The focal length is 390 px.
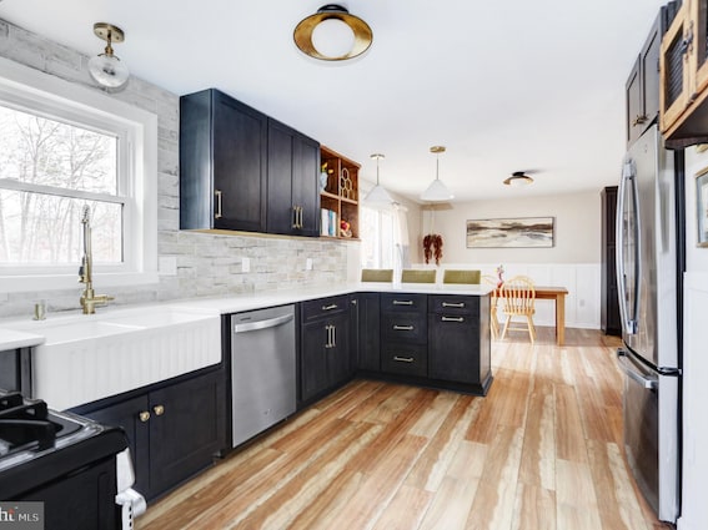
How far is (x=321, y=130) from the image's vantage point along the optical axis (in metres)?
3.37

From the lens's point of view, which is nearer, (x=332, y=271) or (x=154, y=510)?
(x=154, y=510)

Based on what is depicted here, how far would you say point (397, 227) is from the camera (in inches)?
246

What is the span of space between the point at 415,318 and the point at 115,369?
238 cm

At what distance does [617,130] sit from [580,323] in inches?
158

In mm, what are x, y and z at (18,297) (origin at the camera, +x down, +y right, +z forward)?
(154, -1590, 1872)

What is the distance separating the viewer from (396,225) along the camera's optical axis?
622cm

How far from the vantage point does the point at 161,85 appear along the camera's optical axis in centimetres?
247

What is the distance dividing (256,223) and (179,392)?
4.34ft

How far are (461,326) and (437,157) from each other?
6.40 feet

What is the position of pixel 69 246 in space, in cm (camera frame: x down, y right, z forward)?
(-10, -154, 214)

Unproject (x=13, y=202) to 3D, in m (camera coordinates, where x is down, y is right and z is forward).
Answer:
(-0.30, -1.66, 1.93)

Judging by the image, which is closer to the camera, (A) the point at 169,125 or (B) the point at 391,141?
(A) the point at 169,125

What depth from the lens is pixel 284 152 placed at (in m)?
3.15

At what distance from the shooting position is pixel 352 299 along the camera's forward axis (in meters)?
3.57

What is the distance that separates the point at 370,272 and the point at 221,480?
9.97 ft

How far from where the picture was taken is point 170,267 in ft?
8.33

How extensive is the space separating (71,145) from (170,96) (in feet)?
2.30

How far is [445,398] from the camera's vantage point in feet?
10.5

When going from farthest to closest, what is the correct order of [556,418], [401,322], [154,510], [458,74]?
[401,322] → [556,418] → [458,74] → [154,510]

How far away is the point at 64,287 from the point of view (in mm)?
2028

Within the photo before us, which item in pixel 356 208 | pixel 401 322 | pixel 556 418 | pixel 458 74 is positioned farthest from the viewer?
pixel 356 208

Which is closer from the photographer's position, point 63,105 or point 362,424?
point 63,105
